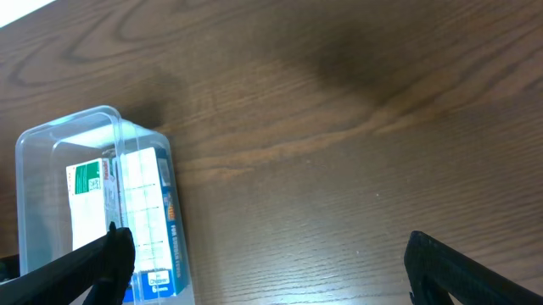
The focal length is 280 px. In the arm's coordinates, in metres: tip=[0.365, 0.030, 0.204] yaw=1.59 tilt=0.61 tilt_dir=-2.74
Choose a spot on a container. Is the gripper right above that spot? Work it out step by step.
Container: pixel (87, 135)
Spot straight below the gripper: (320, 209)
Offset right in the image: about -0.237 m
Offset up in the image: about 0.077 m
Image right, in the arm's axes = (cos(yaw), sin(yaw)) = (cos(1.59), sin(1.59)) = (-0.019, 1.000)
Image up, in the arm's axes = (-sin(yaw), cos(yaw)) = (-1.000, -0.019)
Move = offset right * image right + offset up * image up = -0.237 * (-0.019, 1.000) + 0.077 * (-1.000, -0.019) = (-0.072, -0.238) m
Goal = tip + move = (0.365, 0.030) + (-0.072, -0.238) = (0.293, -0.208) m
Distance to move = sqrt((-0.072)^2 + (-0.238)^2) = 0.249 m
Lined up (within 0.02 m)? 0.249 >= 0.02, so no
